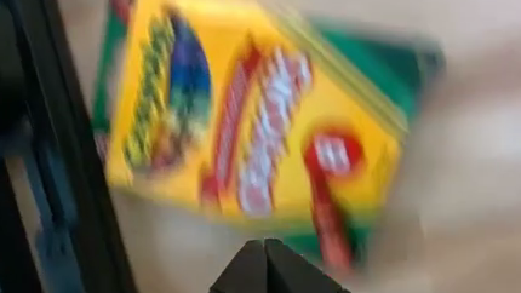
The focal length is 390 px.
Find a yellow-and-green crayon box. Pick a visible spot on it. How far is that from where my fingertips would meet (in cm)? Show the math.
Where the fingertips would meet: at (265, 254), depth ≈ 11.0 cm
Yellow-and-green crayon box: at (256, 122), depth ≈ 13.2 cm
Ahead = object depth - fingertip depth = 13.2 - 11.0 = 2.2 cm
Right of the fingertips ≈ -0.1 cm
Down from the fingertips ≈ -4.0 cm
Total distance = √(ahead² + right² + down²) = √(2.2² + (-0.1)² + (-4.0)²) = 4.6 cm
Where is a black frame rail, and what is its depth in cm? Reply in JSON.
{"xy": [69, 207], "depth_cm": 15.3}
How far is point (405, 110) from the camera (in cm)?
11.4
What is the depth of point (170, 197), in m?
0.15
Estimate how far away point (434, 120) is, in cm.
11.8
